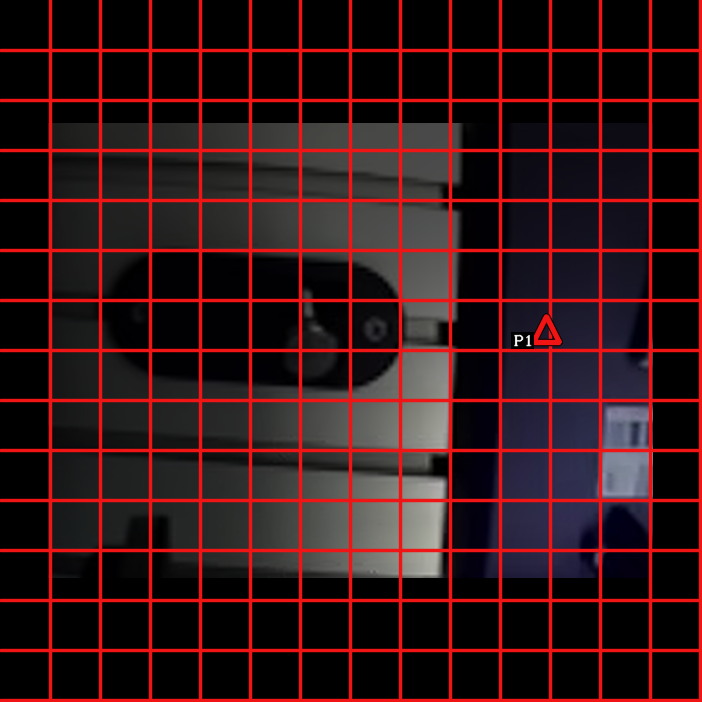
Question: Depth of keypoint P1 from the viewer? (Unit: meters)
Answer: approximately 0.335 meters

